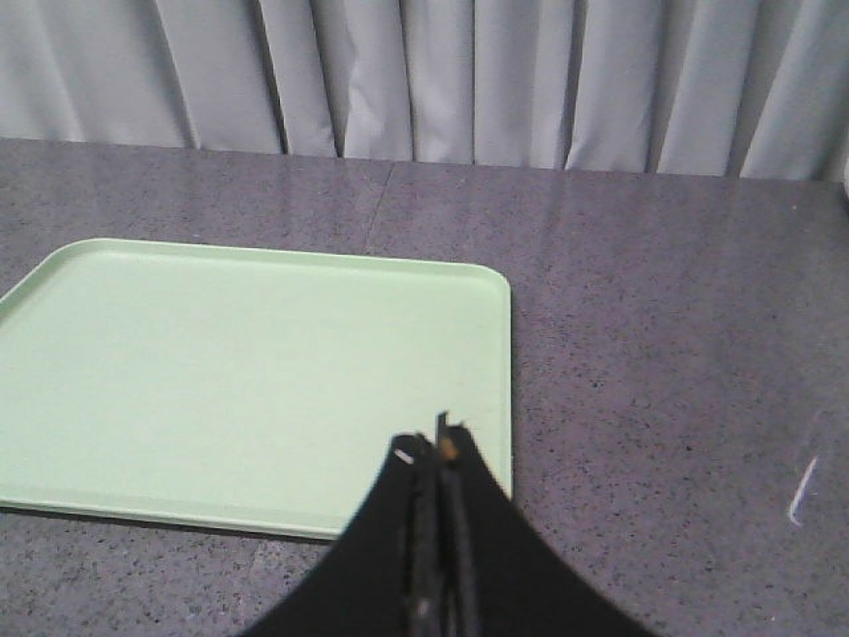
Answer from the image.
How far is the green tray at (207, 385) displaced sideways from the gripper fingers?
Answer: 14.3 centimetres to the left
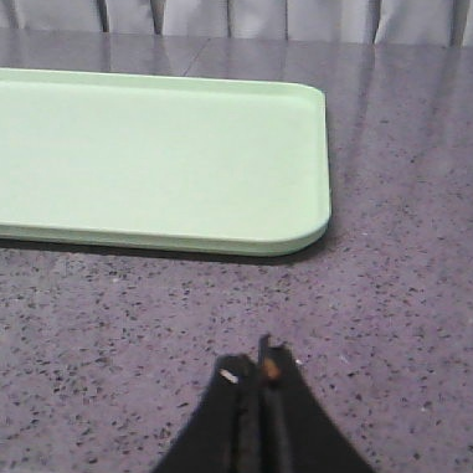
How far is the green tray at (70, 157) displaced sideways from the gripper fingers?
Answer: 11.6 centimetres to the left
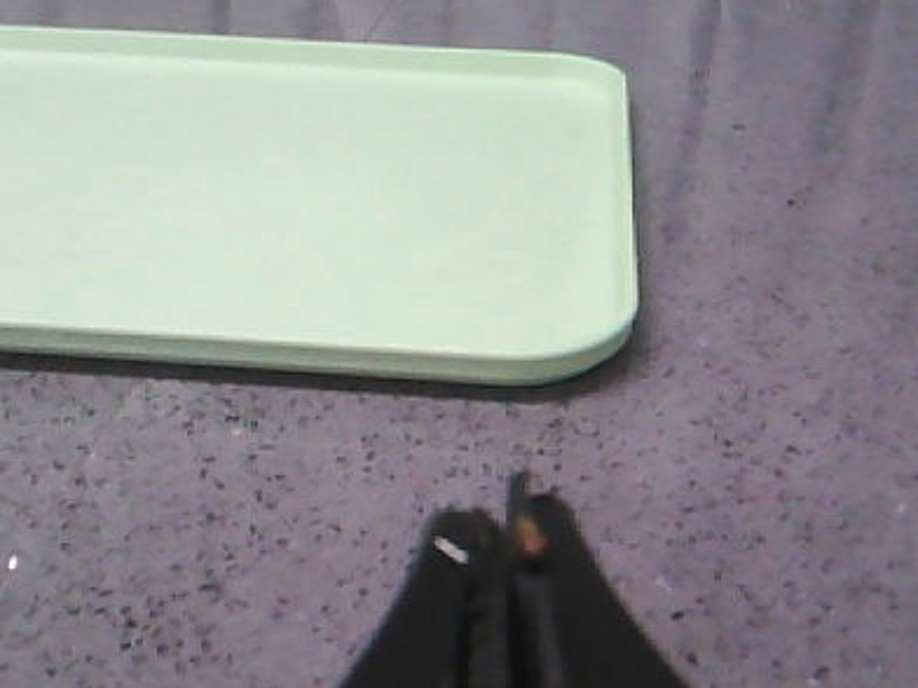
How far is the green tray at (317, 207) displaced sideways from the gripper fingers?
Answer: 6.1 centimetres to the left
